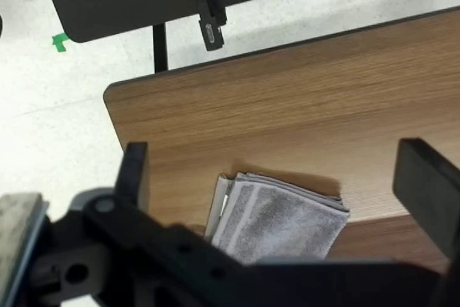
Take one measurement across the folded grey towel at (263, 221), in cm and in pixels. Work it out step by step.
Actual size ≈ 18.3 cm
Endpoints: (211, 209), (334, 239)
Size in pixels = √((334 - 211)² + (239 - 209)²) = 127 px
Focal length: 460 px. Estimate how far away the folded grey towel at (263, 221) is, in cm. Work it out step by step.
Depth = focal length · actual size / size in pixels = 460 · 18.3 / 127 = 66.3 cm
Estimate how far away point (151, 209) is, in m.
0.699
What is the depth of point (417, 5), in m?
1.223
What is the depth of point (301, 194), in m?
0.636
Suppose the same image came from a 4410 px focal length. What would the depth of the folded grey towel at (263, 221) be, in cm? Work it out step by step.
Depth = focal length · actual size / size in pixels = 4410 · 18.3 / 127 = 635.5 cm
